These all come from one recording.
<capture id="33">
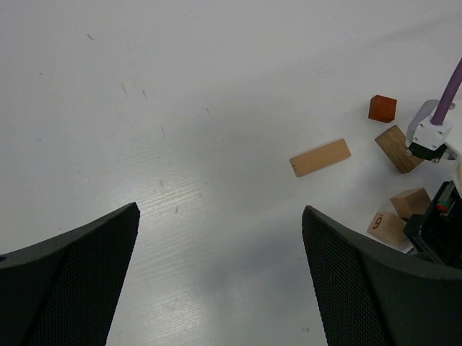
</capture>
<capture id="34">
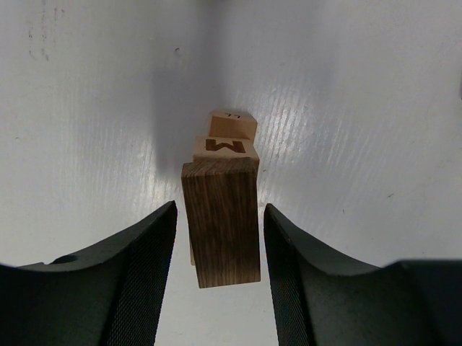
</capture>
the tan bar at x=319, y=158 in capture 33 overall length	0.077 metres
